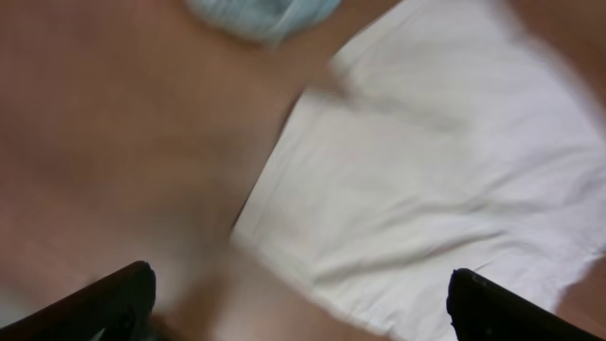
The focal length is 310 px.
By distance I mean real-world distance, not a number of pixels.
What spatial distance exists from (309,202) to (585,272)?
0.50m

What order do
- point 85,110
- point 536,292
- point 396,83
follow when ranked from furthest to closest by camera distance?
1. point 536,292
2. point 396,83
3. point 85,110

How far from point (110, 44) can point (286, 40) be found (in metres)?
0.24

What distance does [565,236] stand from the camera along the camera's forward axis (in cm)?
52.3

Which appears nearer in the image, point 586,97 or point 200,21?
point 200,21

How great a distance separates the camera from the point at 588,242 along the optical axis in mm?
531

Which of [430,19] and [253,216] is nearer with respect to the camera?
[253,216]

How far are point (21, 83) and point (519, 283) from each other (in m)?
0.79

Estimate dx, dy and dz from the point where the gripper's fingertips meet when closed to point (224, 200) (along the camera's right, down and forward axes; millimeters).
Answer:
(-110, 7, 335)

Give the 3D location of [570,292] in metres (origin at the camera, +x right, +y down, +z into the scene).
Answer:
(0.457, 0.207, 0.523)

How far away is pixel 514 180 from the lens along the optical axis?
20.03 inches

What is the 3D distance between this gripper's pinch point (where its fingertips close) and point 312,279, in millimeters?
376

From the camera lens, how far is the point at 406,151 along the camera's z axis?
47.7cm

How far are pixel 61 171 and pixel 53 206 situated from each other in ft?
0.15

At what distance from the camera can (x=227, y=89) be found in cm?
43.3

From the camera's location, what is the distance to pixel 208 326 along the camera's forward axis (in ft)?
1.39

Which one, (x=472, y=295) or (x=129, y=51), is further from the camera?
(x=129, y=51)

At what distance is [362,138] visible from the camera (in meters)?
0.47

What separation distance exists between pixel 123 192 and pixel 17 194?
0.406 feet

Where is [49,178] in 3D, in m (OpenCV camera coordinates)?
(-0.328, 0.009, 0.392)

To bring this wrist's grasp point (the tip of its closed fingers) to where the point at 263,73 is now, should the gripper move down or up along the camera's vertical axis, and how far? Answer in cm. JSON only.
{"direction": "up", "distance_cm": 17.4}

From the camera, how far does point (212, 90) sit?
1.409 feet

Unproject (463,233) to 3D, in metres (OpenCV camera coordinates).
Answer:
(0.256, 0.100, 0.491)

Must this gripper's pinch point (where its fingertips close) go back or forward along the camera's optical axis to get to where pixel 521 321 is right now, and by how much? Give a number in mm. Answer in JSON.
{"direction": "back", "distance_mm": 30}

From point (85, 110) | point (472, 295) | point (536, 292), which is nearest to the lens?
point (472, 295)

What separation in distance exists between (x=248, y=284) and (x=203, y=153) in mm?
194

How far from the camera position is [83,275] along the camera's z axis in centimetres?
39.8
